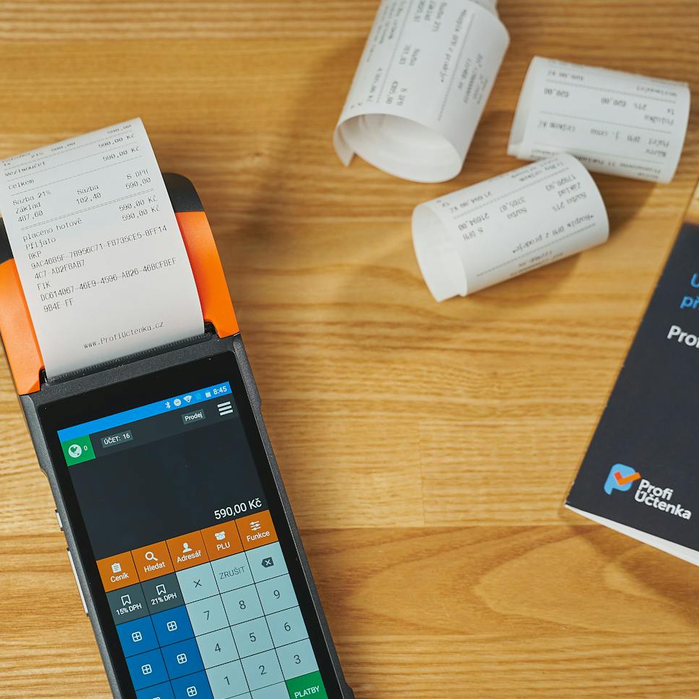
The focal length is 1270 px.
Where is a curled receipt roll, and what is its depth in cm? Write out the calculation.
Pixel: (508, 226)
Endpoints: (419, 259), (599, 192)
Span in the image = √((599 − 419)² + (259 − 192)²) = 192 px
True span ≈ 6.7 cm
Depth = focal length × true span / span in the image = 1270 × 6.7 / 192 = 44.3 cm
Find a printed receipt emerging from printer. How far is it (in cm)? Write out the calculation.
Pixel: (97, 247)
Endpoints: (63, 141), (127, 355)
Span in the image = √((127 − 63)² + (355 − 141)²) = 223 px
True span ≈ 7.2 cm
Depth = focal length × true span / span in the image = 1270 × 7.2 / 223 = 41.0 cm
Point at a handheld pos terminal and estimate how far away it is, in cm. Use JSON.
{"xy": [185, 550], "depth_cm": 41.9}
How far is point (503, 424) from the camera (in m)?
0.46
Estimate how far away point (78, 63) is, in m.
0.48
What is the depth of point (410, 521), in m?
0.45
